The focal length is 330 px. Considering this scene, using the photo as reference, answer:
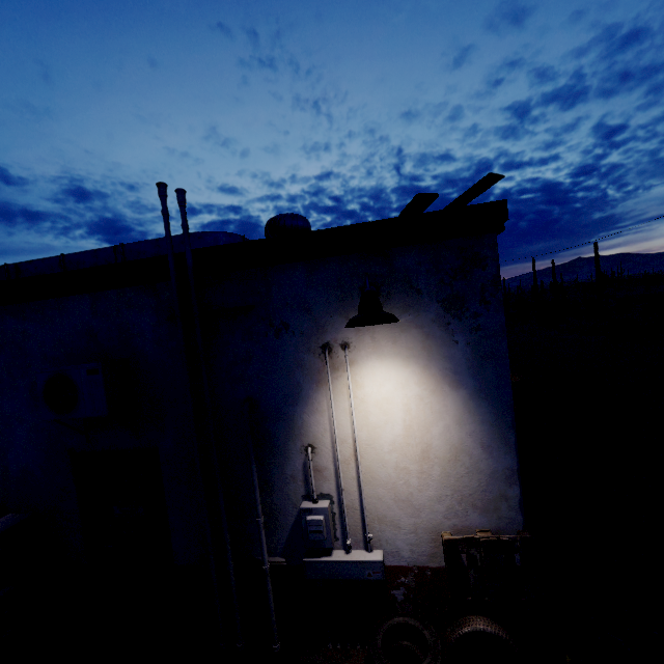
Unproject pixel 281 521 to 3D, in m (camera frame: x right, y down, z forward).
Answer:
(-0.53, 2.01, 3.53)

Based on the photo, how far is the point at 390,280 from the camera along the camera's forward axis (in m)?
3.22

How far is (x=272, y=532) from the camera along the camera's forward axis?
3.55 m

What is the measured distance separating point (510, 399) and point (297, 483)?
7.49ft

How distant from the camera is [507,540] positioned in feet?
9.98

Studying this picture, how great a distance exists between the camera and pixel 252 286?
3.44 metres

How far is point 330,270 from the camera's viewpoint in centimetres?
330

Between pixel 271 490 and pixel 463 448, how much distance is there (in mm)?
2016

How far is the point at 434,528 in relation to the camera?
3283mm

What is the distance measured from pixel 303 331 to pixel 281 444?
1214 mm

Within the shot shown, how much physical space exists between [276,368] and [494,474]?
7.73ft

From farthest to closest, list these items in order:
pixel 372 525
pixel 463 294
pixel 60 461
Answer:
pixel 60 461 → pixel 372 525 → pixel 463 294

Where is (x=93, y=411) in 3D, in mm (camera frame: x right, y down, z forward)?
(-2384, 795, 3324)

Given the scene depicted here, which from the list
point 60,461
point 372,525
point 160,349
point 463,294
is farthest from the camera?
point 60,461

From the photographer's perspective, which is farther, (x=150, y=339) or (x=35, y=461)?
(x=35, y=461)

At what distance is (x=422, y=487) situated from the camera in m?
3.28

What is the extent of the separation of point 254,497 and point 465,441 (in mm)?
2193

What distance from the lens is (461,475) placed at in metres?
3.21

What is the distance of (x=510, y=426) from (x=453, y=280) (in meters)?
1.48

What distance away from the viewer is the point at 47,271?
496 centimetres

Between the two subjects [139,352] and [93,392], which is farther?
[139,352]

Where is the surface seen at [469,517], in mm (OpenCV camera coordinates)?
(1335, 1799, 3225)

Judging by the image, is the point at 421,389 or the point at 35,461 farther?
the point at 35,461
